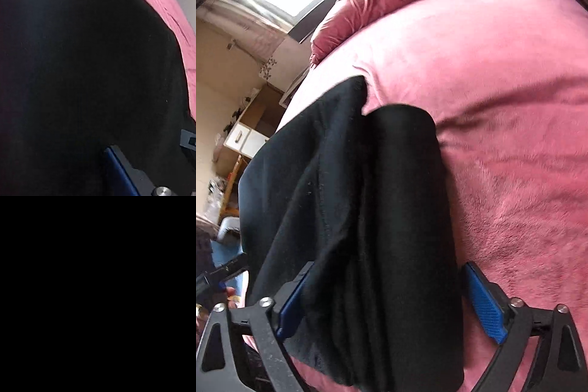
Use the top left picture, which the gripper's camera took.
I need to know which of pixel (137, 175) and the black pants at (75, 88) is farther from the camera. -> The black pants at (75, 88)
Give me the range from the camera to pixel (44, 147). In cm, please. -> Approximately 11.2 cm
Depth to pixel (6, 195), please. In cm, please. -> Approximately 10.1 cm
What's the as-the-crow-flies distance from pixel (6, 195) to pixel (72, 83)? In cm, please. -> Approximately 7.4 cm
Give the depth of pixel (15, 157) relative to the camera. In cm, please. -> Approximately 10.3 cm
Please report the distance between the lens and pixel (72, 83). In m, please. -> Approximately 0.128 m
